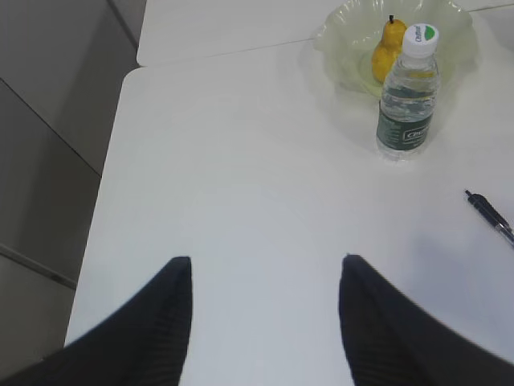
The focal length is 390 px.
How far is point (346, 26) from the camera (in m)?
0.624
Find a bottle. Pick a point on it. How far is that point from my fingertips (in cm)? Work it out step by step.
Where the fingertips would meet: pixel (264, 284), depth ≈ 12.0 cm
Bottle: pixel (411, 84), depth ≈ 41.2 cm
Ahead = object depth - fingertip depth = 41.2 - 12.0 = 29.2 cm
Right of the fingertips ≈ 15.7 cm
Down from the fingertips ≈ -13.0 cm
Straight-line distance = √(ahead² + right² + down²) = √(29.2² + 15.7² + (-13.0)²) = 35.6 cm
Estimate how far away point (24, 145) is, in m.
1.014
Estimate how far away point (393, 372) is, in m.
0.077
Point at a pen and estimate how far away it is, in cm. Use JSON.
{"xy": [479, 201], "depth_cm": 45.8}
